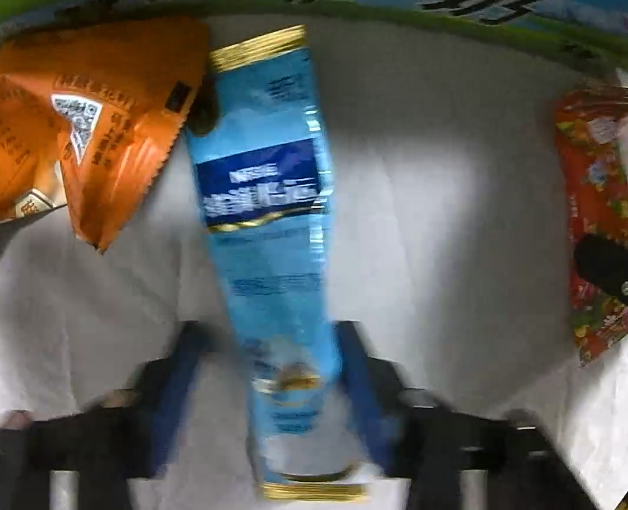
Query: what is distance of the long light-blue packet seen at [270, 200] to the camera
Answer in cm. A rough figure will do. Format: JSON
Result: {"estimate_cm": 11}
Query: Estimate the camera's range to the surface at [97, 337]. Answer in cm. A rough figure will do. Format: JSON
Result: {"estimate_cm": 11}
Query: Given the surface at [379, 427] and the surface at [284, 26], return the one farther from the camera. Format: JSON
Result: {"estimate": "surface at [284, 26]"}
